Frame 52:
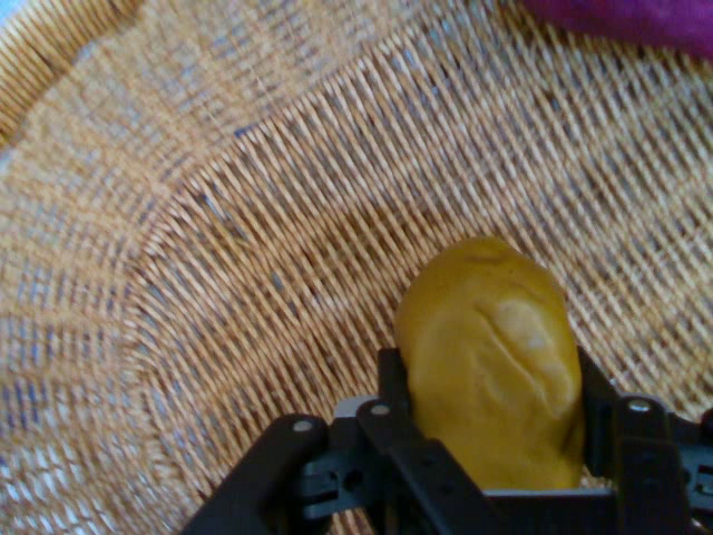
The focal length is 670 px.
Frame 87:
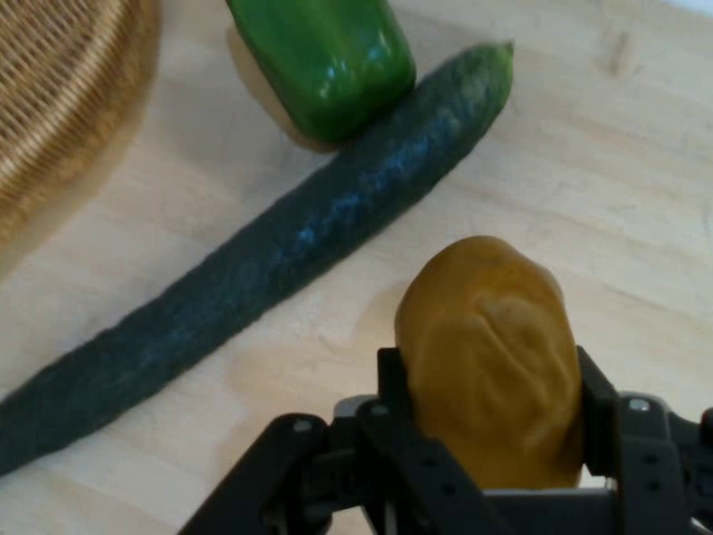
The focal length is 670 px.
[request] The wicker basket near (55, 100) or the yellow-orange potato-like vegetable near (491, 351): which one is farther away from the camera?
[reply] The wicker basket
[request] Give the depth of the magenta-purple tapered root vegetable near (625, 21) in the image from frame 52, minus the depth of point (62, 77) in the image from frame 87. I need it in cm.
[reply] -10.9 cm
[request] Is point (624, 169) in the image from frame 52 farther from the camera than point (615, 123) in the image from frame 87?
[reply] No
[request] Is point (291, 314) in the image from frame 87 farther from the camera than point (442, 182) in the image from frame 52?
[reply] Yes
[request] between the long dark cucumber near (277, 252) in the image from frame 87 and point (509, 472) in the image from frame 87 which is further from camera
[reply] The long dark cucumber near (277, 252) in the image from frame 87
